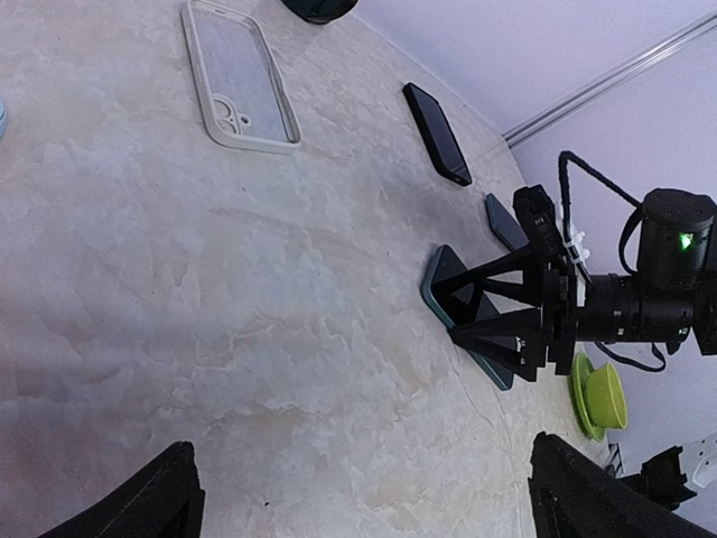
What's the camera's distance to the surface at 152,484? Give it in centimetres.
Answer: It's about 7 cm away.
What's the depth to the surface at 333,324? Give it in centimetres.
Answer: Estimated at 24 cm.
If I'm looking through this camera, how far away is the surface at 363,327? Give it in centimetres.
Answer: The depth is 25 cm.
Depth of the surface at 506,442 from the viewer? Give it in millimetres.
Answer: 326 mm or so.
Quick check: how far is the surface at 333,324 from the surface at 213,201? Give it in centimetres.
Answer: Close to 10 cm.
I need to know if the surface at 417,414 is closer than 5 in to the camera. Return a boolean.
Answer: false
